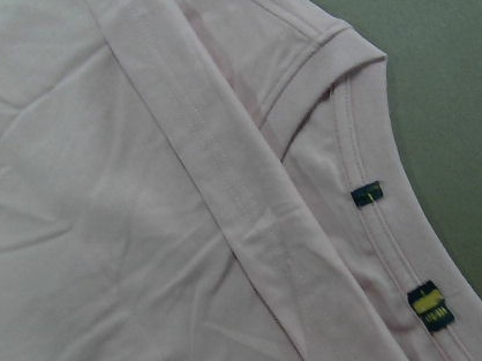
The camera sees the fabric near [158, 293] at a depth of 0.24 metres.
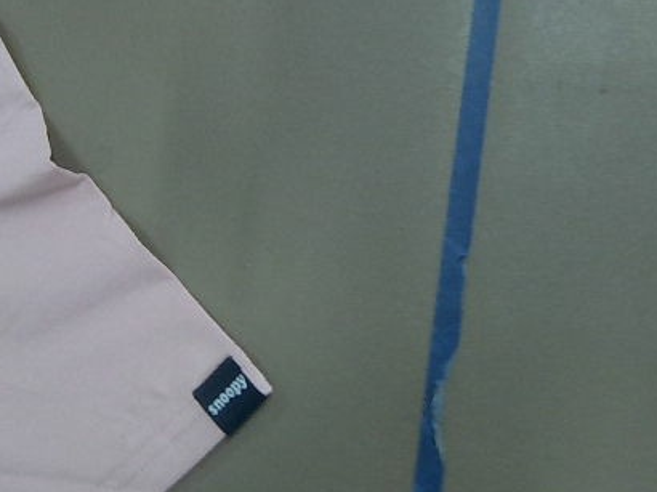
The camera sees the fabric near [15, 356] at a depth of 0.28 metres.
